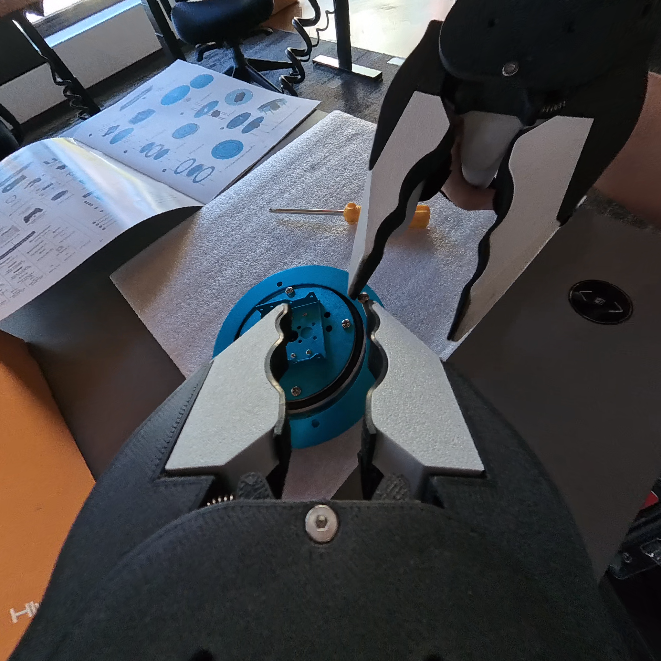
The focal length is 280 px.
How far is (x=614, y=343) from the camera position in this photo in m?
0.170

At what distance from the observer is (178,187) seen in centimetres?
31.0

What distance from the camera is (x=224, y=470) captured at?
63mm

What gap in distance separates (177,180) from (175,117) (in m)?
0.140

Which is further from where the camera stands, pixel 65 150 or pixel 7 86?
pixel 7 86

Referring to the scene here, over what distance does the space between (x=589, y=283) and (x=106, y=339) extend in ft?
1.205

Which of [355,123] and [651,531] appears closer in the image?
[651,531]

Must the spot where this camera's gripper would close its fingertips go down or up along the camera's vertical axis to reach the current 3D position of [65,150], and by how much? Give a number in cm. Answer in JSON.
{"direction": "up", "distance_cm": 21.0}

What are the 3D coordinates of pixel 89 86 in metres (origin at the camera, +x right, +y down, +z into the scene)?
(-1.905, -1.926, 2.193)

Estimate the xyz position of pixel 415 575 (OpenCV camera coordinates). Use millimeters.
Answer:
(13, 39, 44)

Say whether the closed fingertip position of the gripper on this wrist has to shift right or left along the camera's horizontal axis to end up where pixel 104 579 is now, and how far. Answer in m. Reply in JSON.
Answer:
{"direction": "left", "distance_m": 0.038}

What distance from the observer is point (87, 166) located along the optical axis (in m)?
0.318

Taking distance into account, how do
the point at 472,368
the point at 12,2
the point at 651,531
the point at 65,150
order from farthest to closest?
the point at 12,2
the point at 65,150
the point at 651,531
the point at 472,368

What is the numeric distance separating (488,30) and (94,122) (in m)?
0.516

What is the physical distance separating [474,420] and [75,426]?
0.849ft

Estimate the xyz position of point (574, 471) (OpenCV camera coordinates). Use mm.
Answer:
(128, 74, 145)

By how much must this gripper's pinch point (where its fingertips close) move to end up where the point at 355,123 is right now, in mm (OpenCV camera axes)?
(29, -218, 158)

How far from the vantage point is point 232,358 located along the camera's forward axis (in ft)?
0.315

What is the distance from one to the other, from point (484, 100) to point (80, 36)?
11.075ft

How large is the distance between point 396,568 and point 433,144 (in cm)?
15.6

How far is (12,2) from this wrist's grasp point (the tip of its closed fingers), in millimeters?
1278

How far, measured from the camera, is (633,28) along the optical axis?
103mm

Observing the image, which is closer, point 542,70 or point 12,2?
point 542,70

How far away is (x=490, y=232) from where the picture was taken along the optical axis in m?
0.122

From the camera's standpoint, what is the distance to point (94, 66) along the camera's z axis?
215.7cm

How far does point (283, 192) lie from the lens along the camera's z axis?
0.907ft

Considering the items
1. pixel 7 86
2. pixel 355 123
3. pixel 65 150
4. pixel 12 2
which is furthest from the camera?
pixel 7 86
